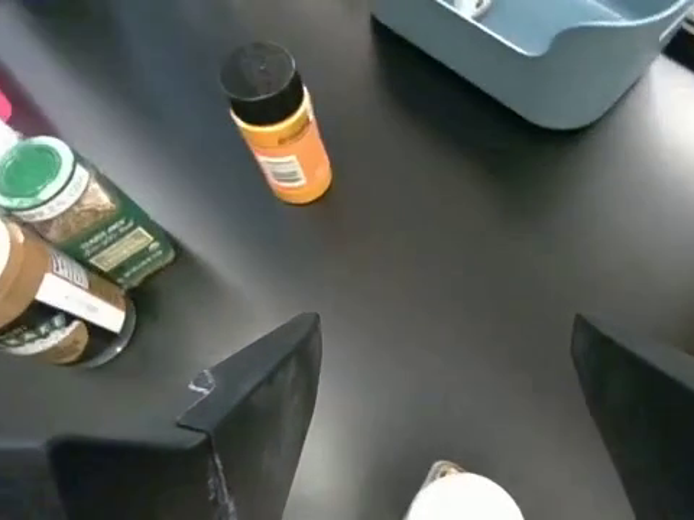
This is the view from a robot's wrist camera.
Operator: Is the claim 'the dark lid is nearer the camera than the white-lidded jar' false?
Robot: Yes.
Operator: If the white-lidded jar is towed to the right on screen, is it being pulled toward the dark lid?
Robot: No.
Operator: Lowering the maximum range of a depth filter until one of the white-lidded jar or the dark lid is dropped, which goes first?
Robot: The dark lid.
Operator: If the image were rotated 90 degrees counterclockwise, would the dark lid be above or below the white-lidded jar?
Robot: Below.
